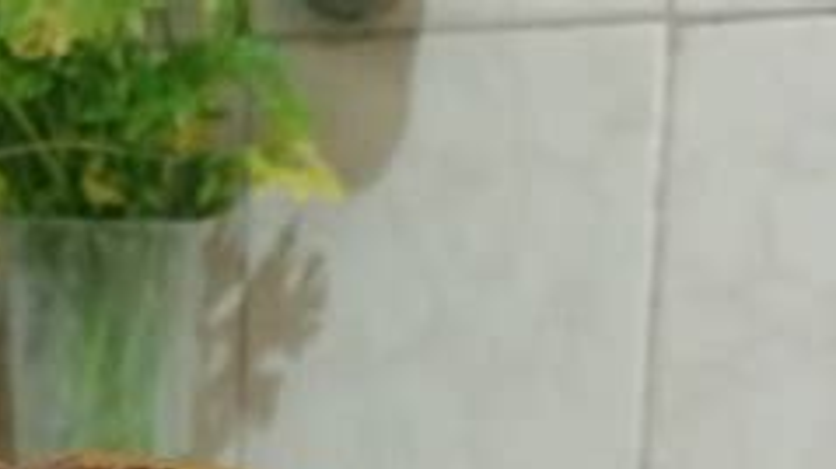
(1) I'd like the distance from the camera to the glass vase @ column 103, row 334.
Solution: 93.8cm
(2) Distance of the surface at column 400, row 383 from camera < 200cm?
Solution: Yes
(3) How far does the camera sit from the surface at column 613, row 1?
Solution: 90.0cm
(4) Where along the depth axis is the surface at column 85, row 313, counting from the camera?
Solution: 93.6cm
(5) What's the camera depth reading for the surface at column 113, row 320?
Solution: 93.6cm
